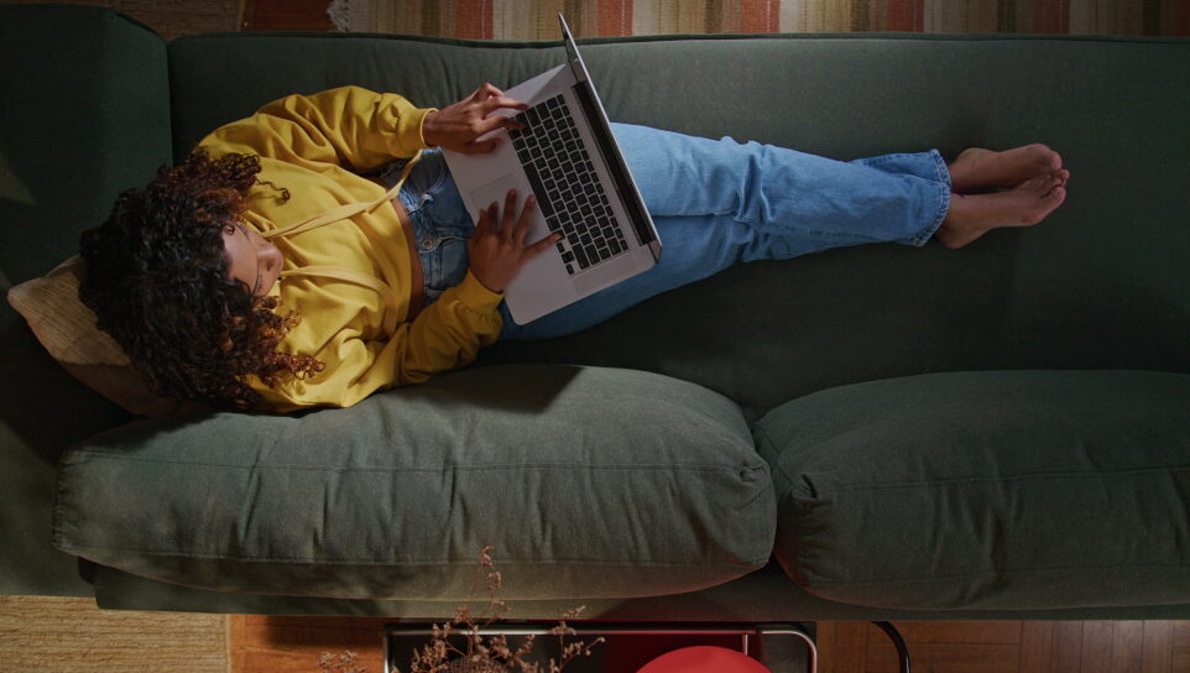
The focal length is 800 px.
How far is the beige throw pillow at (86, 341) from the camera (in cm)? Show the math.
Endpoints: (40, 276), (151, 418)
True size: about 25.8 cm
Size in the image = sqrt((151 - 40)^2 + (418 - 276)^2) = 180 px
Depth = focal length * true size / size in the image = 800 * 25.8 / 180 = 114.7 cm
